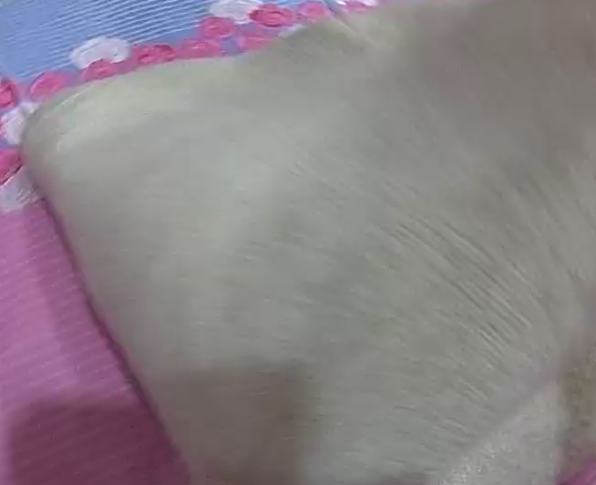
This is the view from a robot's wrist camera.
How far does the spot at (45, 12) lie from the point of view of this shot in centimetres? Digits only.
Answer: 39
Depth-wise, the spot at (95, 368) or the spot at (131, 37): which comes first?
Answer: spot at (95, 368)
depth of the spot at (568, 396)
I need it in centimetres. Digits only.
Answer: 21
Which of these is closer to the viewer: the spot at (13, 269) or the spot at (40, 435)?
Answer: spot at (40, 435)
